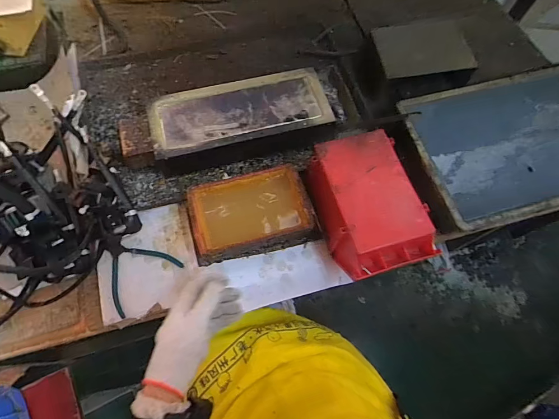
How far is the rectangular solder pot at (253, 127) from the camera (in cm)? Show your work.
Opposite edges: (151, 139), (328, 100)
Actual span ~ 36.9 cm
Span in pixels = sqrt((328 - 151)**2 + (139 - 100)**2) = 181 px
Focal length ~ 330 px
Distance from the camera = focal length * actual span / span in pixels = 330 * 36.9 / 181 = 67.3 cm
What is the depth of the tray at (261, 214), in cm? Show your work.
Opposite edges: (190, 229), (310, 201)
Actual span ~ 22.5 cm
Span in pixels = sqrt((310 - 190)**2 + (229 - 201)**2) = 123 px
Distance from the camera = focal length * actual span / span in pixels = 330 * 22.5 / 123 = 60.4 cm
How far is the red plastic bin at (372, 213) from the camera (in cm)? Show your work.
Opposite edges: (347, 136), (391, 269)
Actual span ~ 24.5 cm
Span in pixels = sqrt((391 - 347)**2 + (269 - 136)**2) = 140 px
Distance from the camera = focal length * actual span / span in pixels = 330 * 24.5 / 140 = 57.8 cm
